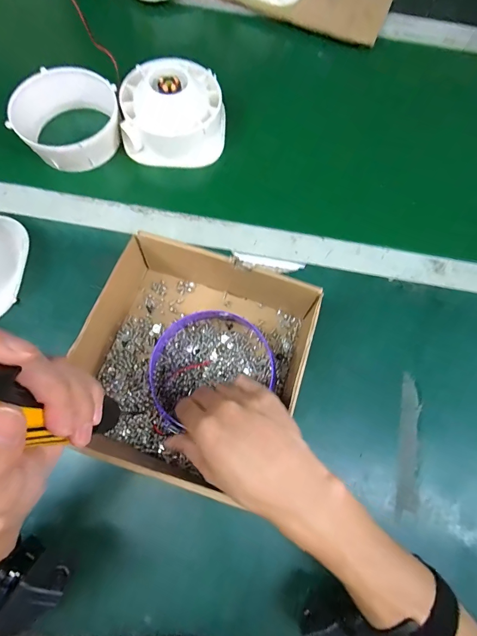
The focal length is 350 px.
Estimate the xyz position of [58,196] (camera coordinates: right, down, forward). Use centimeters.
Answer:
(-22.6, -15.2, 43.2)

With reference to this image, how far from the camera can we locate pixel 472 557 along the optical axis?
1.102 ft

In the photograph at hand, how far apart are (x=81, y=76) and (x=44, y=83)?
0.170ft

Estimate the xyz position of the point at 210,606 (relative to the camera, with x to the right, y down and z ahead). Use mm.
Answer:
(-25, 255, 305)

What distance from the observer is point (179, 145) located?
460mm

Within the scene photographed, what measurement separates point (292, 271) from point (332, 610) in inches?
12.57

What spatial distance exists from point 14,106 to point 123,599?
55.6cm

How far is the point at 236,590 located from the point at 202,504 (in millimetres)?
75

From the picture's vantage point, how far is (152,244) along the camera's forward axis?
1.137 ft

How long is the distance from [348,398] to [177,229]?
0.924ft

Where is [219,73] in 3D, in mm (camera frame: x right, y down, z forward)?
(-35, -452, 639)

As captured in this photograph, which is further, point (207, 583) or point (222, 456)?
point (207, 583)

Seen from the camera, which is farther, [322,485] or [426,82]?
[426,82]

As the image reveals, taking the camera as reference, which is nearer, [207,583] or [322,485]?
[322,485]

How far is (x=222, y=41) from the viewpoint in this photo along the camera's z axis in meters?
0.60

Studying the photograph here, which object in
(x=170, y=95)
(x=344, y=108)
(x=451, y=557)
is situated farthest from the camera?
(x=344, y=108)

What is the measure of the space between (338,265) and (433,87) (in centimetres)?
38.9

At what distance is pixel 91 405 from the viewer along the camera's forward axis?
0.20 meters

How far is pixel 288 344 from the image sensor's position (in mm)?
379

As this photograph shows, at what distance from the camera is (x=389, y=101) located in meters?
0.58

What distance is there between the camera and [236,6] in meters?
0.57

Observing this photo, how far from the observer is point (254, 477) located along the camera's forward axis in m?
0.24

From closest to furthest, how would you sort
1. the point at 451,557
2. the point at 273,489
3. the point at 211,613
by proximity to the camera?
the point at 273,489, the point at 211,613, the point at 451,557
